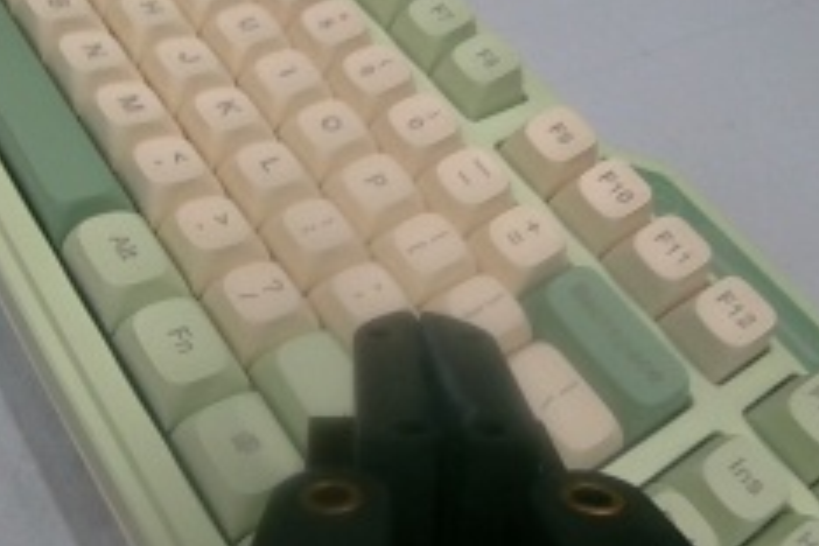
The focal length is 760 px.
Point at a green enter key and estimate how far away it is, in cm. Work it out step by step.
Pixel: (603, 348)
Edges: (552, 277), (667, 418)
Apparent size = √((667 - 552)² + (418 - 277)²) = 182 px
Actual size ≈ 3.6 cm
Depth = focal length · actual size / apparent size = 760 · 3.6 / 182 = 15.0 cm
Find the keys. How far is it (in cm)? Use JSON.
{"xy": [351, 201], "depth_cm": 16.5}
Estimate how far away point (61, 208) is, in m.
0.15
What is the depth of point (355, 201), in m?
0.16
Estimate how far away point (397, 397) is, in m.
0.09
